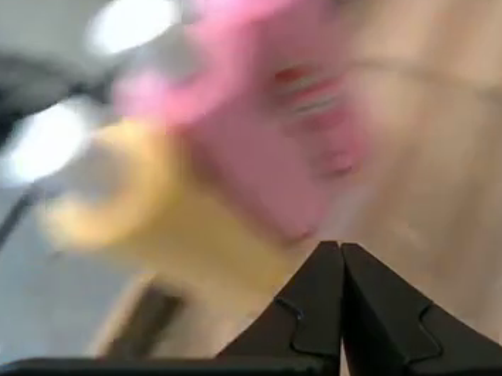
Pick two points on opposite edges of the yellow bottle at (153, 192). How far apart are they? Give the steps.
True span ≈ 4.4 cm
Edge pixels: (129, 262), (172, 139)
Span in the image = √((172 − 129)² + (262 − 139)²) = 130 px
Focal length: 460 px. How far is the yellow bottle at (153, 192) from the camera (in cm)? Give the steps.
Distance = focal length × true span ÷ span in the image = 460 × 4.4 ÷ 130 = 15.6 cm
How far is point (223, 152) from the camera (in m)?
0.17
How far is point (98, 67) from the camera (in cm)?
178.2
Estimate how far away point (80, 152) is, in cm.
13.9
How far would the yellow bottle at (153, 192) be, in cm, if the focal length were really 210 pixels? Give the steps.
Distance = focal length × true span ÷ span in the image = 210 × 4.4 ÷ 130 = 7.1 cm
